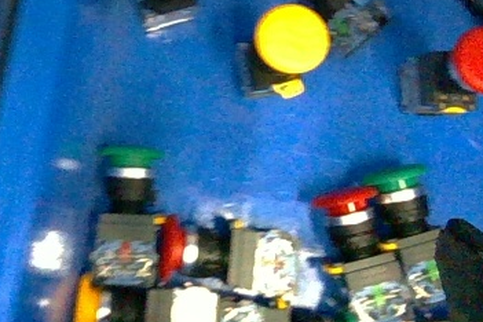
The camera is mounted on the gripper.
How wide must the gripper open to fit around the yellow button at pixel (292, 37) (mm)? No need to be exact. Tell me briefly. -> For the yellow button at pixel (292, 37), the width is 38 mm.
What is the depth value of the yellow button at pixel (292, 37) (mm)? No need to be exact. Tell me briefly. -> The distance between the lens and the yellow button at pixel (292, 37) is 282 mm.
